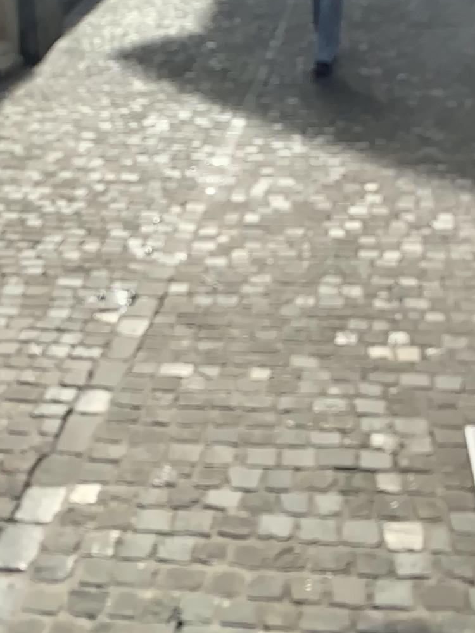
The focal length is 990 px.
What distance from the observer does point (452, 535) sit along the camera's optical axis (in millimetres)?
2514

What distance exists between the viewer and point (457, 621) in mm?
2238

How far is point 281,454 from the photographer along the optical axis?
2.87 metres

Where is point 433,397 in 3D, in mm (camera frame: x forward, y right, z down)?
(3166, 623, 257)

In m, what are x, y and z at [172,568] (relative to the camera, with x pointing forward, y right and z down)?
(2.43, -0.15, 0.60)

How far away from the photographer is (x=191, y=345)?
139 inches

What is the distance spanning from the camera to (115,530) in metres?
2.57

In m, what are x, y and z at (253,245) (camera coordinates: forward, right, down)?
(4.45, 0.07, -0.32)

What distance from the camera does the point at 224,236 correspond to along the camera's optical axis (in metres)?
4.56

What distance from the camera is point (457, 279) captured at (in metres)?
4.03

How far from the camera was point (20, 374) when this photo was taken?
3.32 meters

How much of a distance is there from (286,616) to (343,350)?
4.48 feet

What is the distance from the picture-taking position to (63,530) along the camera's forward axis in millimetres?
2570
